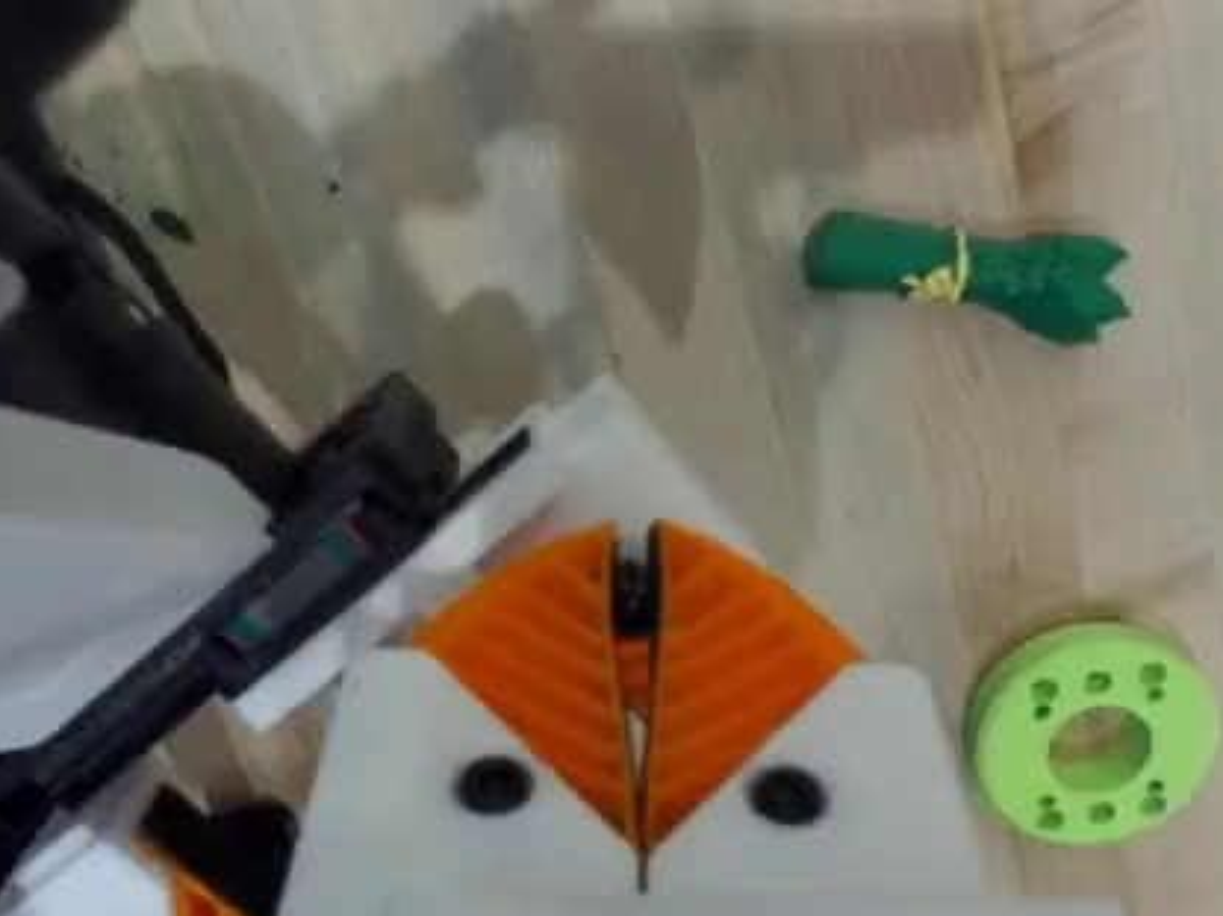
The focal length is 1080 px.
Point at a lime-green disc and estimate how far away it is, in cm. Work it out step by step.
Position in the image: (1094, 702)
Opposite edges: (981, 788), (1203, 677)
Apparent size = √((1203 − 981)² + (788 − 677)²) = 248 px
Real size ≈ 8.7 cm
Distance from the camera = focal length × real size ÷ apparent size = 1080 × 8.7 ÷ 248 = 37.9 cm
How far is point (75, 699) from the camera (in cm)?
17.6
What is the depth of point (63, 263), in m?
0.183
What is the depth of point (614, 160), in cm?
33.9
